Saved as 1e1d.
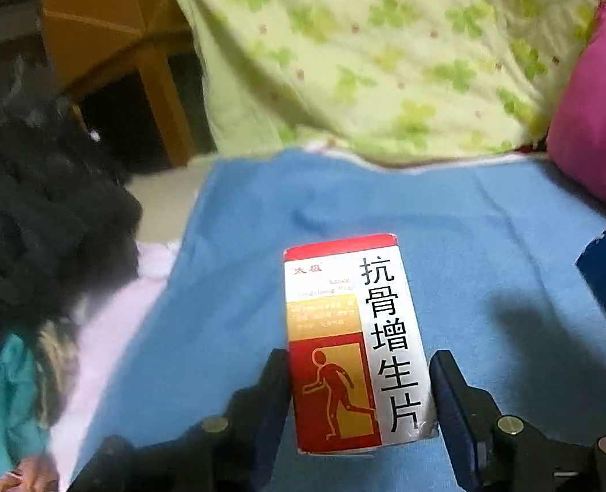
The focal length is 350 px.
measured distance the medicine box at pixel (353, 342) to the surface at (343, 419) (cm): 2.7
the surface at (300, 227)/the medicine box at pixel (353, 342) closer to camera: medicine box at pixel (353, 342)
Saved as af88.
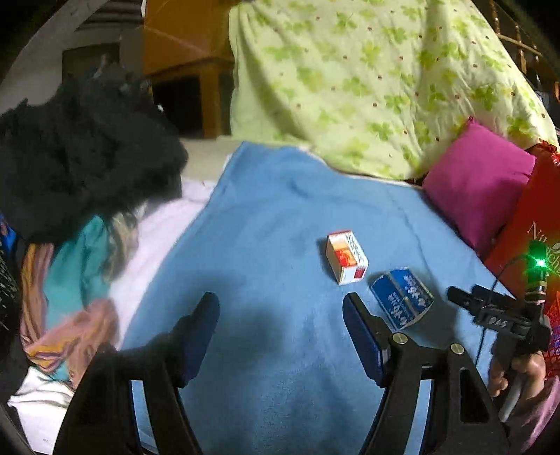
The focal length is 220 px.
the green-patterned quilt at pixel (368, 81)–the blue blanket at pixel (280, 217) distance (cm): 77.7
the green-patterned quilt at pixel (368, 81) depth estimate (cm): 68.7
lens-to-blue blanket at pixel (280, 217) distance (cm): 48.2
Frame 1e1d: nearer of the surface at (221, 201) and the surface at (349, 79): surface at (221, 201)
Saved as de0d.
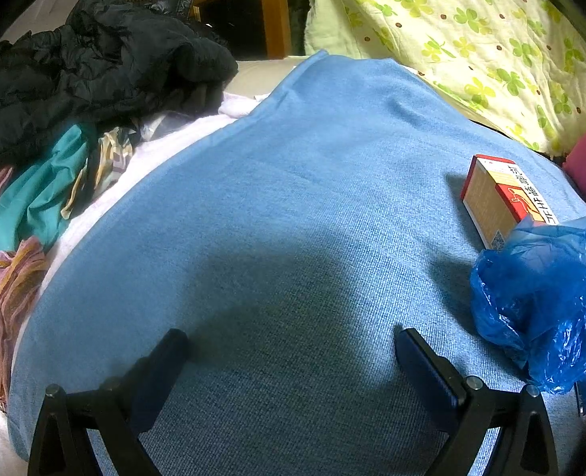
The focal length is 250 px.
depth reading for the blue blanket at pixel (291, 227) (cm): 15.6
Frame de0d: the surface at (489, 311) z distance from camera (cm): 8.3
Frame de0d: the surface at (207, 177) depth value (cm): 21.1
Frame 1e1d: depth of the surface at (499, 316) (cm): 30.2
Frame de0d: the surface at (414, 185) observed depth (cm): 18.8
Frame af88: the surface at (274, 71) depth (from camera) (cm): 69.0
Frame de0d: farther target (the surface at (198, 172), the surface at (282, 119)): surface at (282, 119)
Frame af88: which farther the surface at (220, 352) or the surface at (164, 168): surface at (164, 168)
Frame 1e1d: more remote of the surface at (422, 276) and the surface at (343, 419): surface at (422, 276)
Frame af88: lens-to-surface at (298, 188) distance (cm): 57.5
